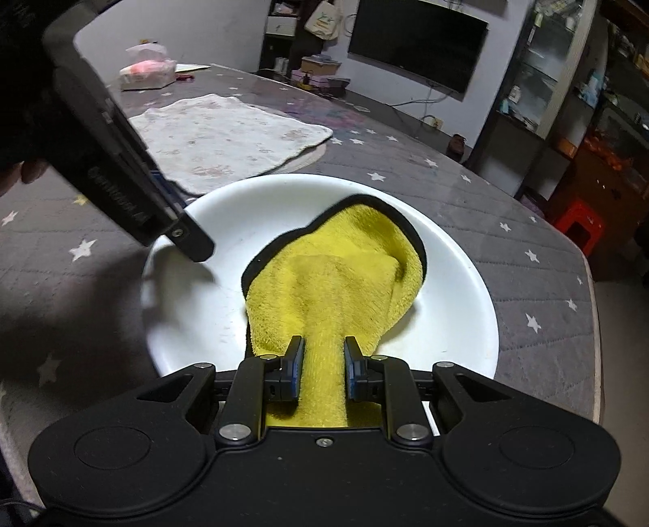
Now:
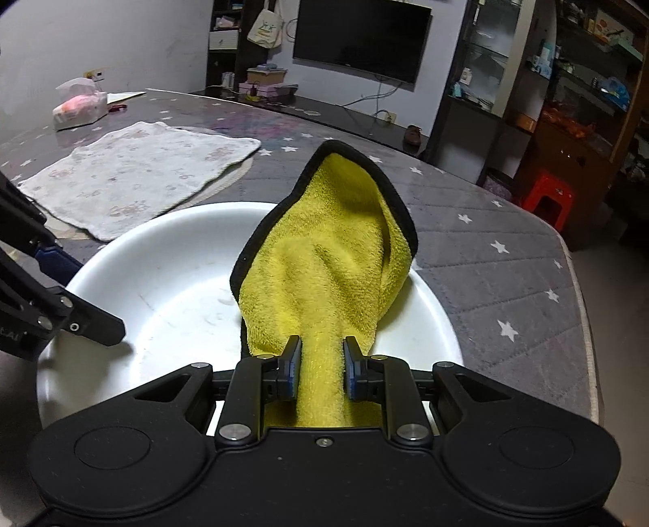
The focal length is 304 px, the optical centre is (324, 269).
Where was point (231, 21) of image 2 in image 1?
[290, 8]
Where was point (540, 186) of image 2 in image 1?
[573, 212]
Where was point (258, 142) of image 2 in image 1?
[330, 131]
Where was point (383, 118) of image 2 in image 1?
[429, 123]
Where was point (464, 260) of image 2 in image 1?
[502, 260]
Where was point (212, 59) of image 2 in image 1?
[268, 43]
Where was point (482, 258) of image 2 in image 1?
[517, 262]
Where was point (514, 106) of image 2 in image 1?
[558, 130]
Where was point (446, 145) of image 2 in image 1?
[488, 158]
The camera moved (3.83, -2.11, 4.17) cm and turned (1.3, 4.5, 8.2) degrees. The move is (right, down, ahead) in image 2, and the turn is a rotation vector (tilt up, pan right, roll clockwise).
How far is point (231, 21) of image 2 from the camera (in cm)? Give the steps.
In image 1: (290, 8)
Lens distortion: too large to triangulate
Depth: about 179.9 cm
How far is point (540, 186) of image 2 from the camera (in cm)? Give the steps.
In image 1: (573, 212)
Lens distortion: too large to triangulate
Depth: about 145.0 cm
